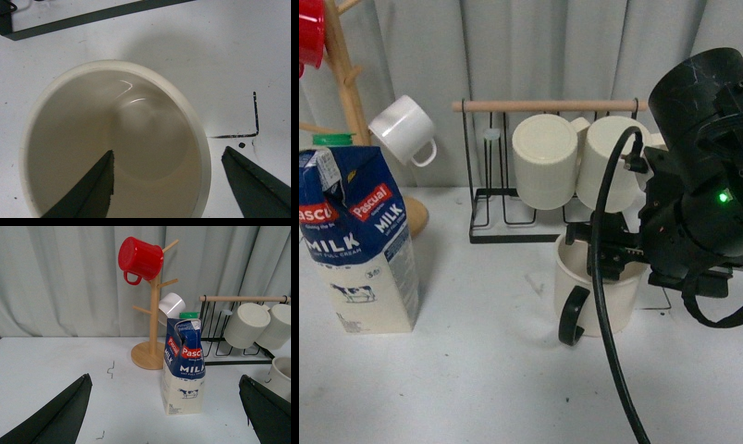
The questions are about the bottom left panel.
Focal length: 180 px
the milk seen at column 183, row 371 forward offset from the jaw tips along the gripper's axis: 0.149 m
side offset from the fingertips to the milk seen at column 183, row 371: right 0.053 m
